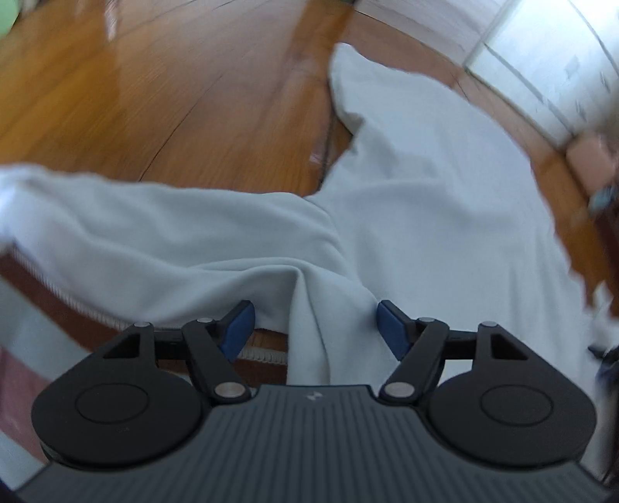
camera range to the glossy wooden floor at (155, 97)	20.7 centimetres
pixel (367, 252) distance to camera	19.7 centimetres
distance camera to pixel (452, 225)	24.3 centimetres
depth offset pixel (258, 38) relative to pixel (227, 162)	12.7 centimetres
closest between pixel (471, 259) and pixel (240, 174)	pixel (240, 174)
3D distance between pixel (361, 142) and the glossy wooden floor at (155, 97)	20.0 centimetres
